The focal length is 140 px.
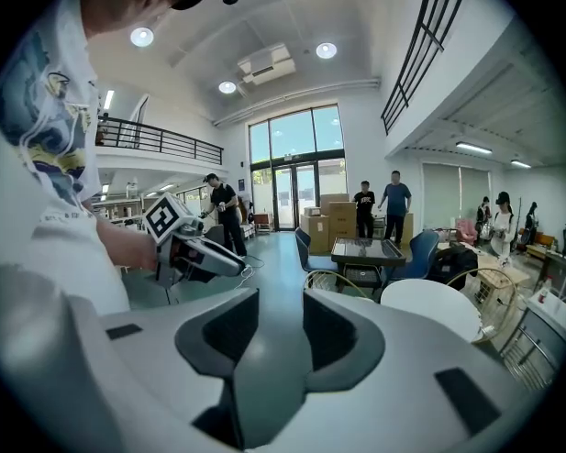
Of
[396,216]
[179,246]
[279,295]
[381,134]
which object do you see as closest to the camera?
[179,246]

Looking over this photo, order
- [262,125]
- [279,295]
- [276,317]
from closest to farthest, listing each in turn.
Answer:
[276,317] < [279,295] < [262,125]

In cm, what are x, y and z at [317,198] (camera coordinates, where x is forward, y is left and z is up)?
(479.2, -123.5, 99.1)

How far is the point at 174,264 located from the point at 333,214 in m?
3.031

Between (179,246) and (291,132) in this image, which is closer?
(179,246)

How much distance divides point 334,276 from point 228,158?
236.53 inches

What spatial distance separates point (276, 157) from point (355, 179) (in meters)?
2.992

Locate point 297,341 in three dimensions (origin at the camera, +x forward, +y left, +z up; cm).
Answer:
(99.9, -13.2, -99.7)

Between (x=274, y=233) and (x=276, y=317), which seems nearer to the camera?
(x=276, y=317)

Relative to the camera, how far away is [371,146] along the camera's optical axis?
3.568 metres

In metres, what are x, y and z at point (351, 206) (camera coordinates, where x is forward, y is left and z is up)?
(2.772, -1.462, 0.419)

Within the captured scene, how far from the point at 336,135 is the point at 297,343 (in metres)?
5.496

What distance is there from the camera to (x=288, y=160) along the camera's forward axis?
15.967 feet

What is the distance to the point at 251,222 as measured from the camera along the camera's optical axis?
16.981 feet

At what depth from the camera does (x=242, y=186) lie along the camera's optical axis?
5.454 m

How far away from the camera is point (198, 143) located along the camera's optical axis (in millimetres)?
4348

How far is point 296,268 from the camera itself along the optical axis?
2.433 meters

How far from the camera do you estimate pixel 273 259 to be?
2.901 metres

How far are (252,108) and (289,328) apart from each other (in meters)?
6.359

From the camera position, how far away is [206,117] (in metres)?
4.373

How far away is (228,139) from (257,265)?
18.594 ft

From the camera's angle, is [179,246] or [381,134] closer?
[179,246]

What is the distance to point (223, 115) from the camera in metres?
4.790
